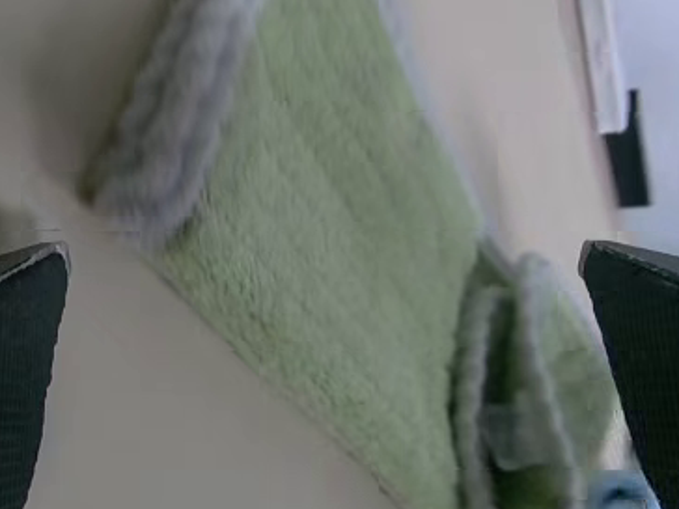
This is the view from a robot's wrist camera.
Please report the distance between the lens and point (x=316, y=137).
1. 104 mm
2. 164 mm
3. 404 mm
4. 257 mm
2. 164 mm
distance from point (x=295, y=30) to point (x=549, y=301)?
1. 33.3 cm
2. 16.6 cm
2. 16.6 cm
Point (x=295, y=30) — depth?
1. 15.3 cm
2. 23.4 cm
1. 15.3 cm
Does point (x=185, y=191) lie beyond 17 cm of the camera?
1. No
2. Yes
1. No
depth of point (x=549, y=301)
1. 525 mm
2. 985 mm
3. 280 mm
3. 280 mm
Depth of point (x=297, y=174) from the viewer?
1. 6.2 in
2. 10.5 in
1. 6.2 in
